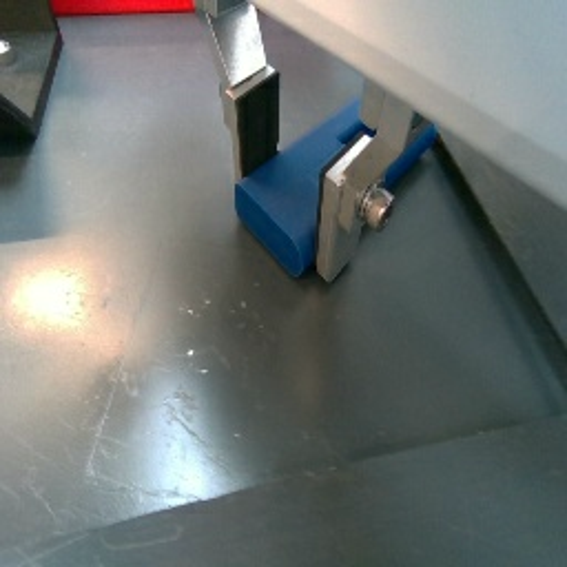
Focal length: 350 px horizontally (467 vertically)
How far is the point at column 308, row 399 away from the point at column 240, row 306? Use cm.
Roughly 3.7 cm.
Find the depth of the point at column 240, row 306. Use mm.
Roughly 133 mm.
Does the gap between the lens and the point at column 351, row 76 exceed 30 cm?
No
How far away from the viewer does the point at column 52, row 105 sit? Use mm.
Looks like 186 mm.
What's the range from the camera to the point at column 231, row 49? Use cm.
It's about 13.2 cm away.
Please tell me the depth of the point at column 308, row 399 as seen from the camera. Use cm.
The camera is 11.7 cm from the point at column 308, row 399.
